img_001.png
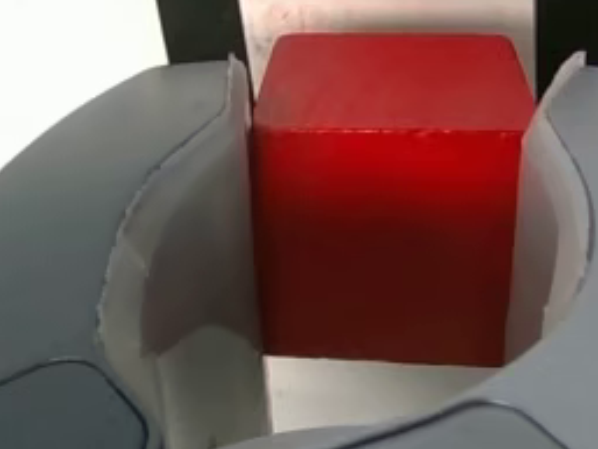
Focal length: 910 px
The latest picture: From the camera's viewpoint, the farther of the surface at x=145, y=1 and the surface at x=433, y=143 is the surface at x=145, y=1.
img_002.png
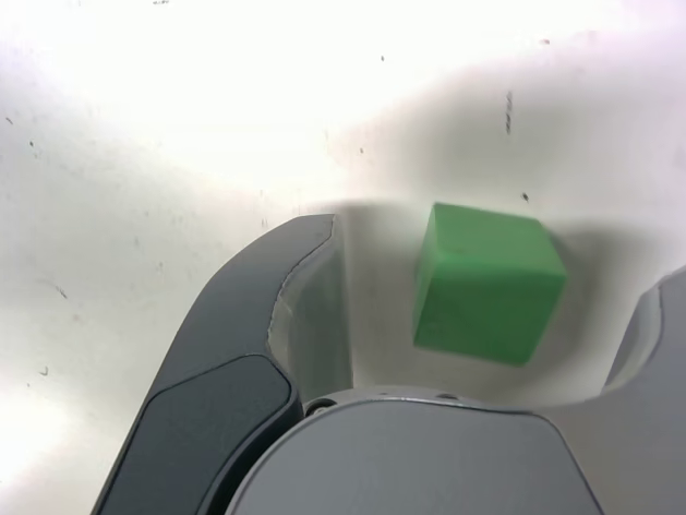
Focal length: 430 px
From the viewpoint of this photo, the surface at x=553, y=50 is 133 millimetres away.
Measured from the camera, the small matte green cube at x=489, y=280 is 129 millimetres away.
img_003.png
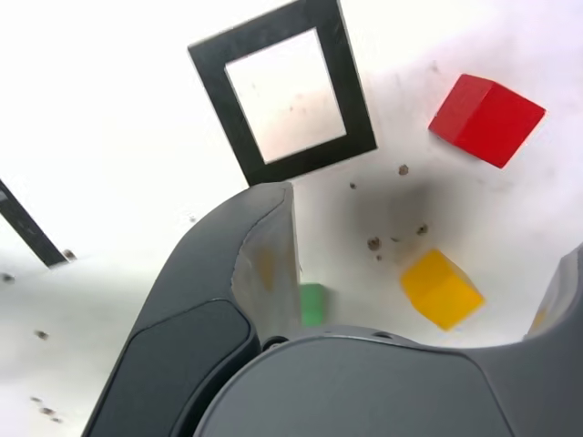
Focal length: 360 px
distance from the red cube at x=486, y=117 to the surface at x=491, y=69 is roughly 51 millimetres
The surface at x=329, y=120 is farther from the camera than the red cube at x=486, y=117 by 41 millimetres.
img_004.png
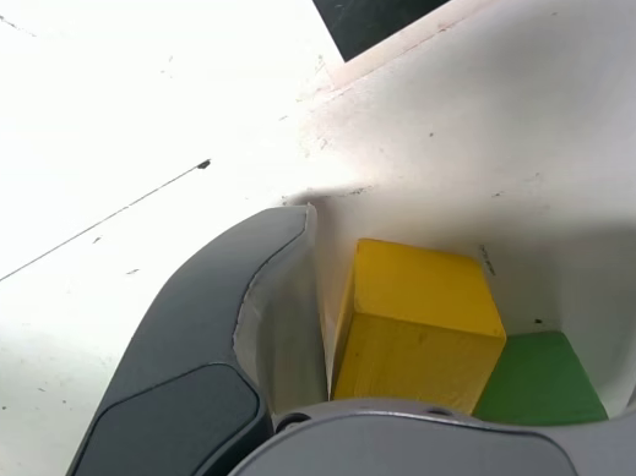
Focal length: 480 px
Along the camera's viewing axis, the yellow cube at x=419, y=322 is 119 millimetres out.
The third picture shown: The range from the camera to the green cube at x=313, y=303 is 294 millimetres.
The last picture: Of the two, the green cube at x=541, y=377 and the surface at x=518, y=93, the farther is the green cube at x=541, y=377.
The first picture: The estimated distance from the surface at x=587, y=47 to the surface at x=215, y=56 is 80 millimetres.
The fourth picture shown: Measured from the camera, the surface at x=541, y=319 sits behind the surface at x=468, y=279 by 23 millimetres.
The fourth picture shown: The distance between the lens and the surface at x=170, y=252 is 166 millimetres.
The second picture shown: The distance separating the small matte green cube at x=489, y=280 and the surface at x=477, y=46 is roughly 74 millimetres.
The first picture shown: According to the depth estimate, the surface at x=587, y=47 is 193 millimetres from the camera.
